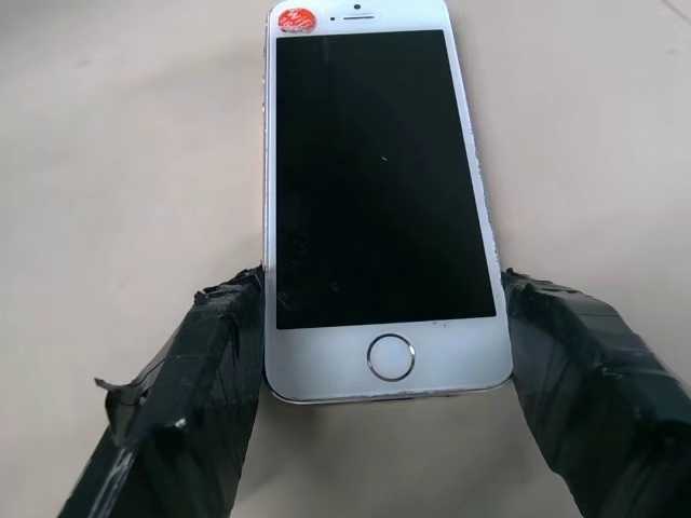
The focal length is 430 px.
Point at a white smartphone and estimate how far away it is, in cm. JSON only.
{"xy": [384, 296], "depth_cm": 10.0}
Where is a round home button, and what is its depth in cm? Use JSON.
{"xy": [390, 353], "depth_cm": 9.5}
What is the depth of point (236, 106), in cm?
13.2
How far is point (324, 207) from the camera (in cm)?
10.8
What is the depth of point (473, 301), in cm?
10.0
